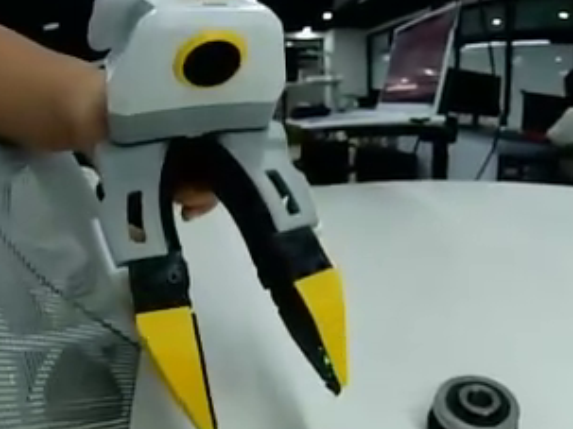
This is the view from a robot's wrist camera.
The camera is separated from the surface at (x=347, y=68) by 503 centimeters.
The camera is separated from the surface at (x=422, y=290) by 29 centimeters.
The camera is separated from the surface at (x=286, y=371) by 21 centimeters.
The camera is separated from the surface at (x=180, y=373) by 12 centimeters.
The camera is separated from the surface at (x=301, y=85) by 386 centimeters.
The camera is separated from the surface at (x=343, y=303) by 16 centimeters.
